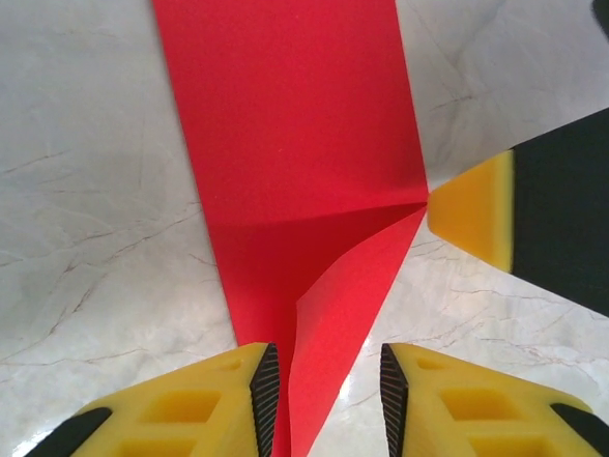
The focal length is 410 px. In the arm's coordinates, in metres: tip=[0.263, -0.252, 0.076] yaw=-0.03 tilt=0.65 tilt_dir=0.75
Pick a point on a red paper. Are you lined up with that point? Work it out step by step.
Red paper: pixel (284, 53)
Spot straight below the gripper: (249, 308)
Offset right in the picture ≈ 0.012 m
Offset up in the picture ≈ 0.090 m
Picture right, in the arm's axes = (cos(yaw), sin(yaw)) = (cos(-0.03), sin(-0.03)) = (1.000, -0.030)
Picture up, in the arm's axes = (-sin(yaw), cos(yaw)) = (0.030, 1.000)
Move = offset right × picture right + offset up × picture up = 0.012 × (1.000, -0.030) + 0.090 × (0.030, 1.000) = (0.015, 0.090) m
Goal = tip + move = (0.263, -0.252) + (0.015, 0.090) = (0.278, -0.162) m
Distance to move = √(0.015² + 0.090²) = 0.091 m
Lined up (within 0.02 m)? 0.091 ≥ 0.02, so no
